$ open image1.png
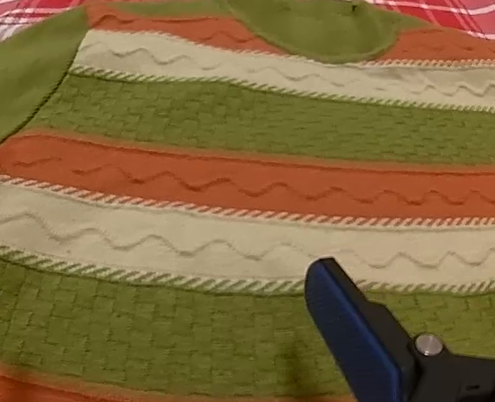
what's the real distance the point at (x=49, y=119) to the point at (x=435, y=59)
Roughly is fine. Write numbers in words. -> twenty-seven centimetres
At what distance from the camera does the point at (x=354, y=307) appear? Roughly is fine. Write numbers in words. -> ten centimetres
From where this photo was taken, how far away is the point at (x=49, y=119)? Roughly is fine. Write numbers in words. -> nineteen centimetres
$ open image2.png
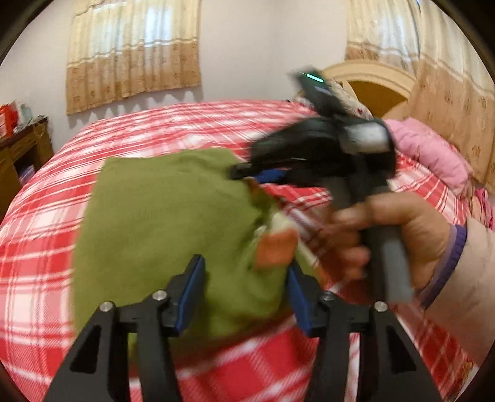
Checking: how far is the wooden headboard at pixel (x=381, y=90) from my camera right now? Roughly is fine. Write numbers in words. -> eighty-eight centimetres
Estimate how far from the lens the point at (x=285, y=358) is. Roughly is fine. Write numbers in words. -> ten centimetres
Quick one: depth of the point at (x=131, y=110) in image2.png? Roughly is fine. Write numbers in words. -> one hundred fifty-five centimetres
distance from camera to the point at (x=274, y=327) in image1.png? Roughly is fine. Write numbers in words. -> sixteen centimetres
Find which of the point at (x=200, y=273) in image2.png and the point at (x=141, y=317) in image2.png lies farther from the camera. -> the point at (x=200, y=273) in image2.png
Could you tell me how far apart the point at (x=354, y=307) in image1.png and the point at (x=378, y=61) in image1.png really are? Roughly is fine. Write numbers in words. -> twenty-two centimetres
